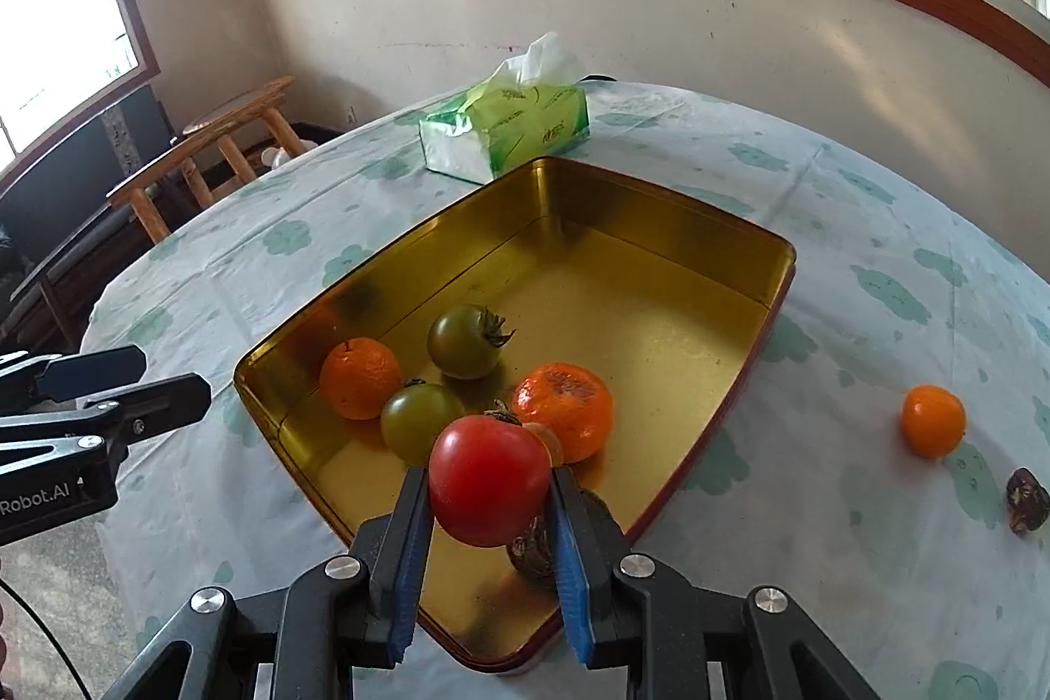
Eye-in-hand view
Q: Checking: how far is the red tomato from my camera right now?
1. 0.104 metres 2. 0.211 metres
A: 1
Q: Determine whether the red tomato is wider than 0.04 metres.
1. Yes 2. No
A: 2
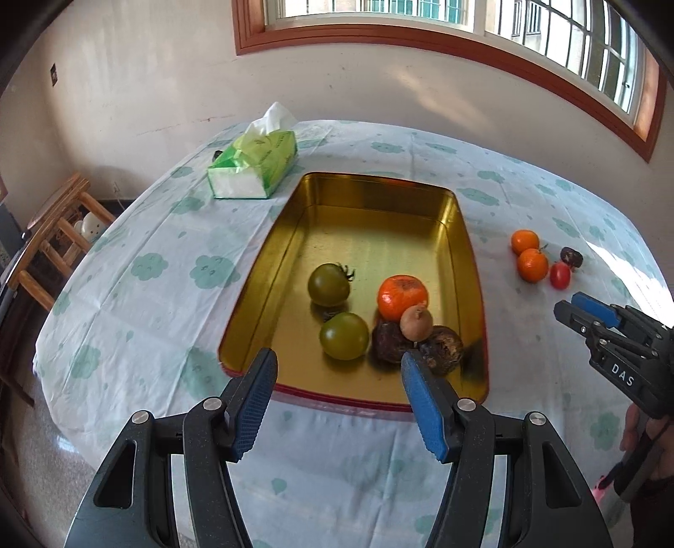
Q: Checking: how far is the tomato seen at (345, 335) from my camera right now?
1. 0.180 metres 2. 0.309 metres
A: 1
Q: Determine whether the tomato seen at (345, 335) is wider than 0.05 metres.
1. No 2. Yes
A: 1
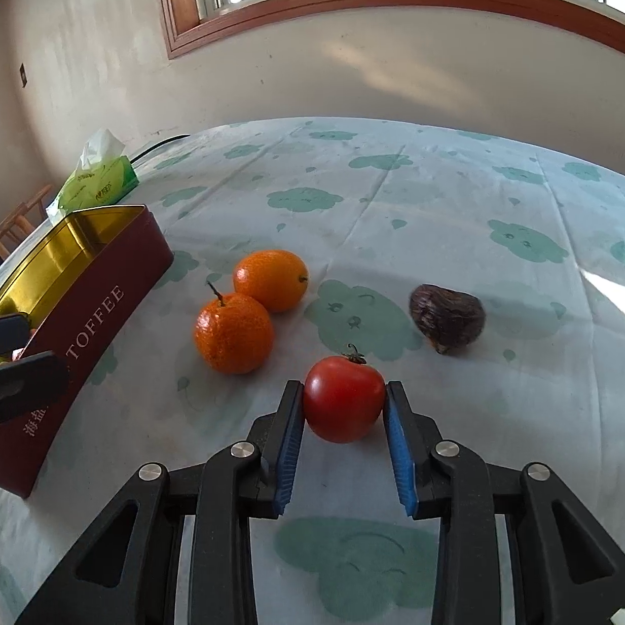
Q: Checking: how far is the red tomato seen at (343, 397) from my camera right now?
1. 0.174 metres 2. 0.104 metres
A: 2
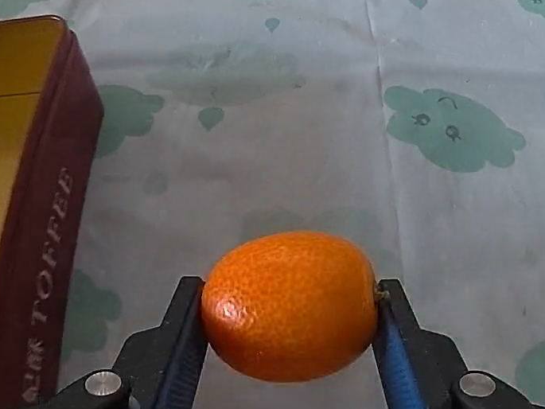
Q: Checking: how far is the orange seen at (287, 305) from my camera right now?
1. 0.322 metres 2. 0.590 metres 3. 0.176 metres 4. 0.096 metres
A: 4
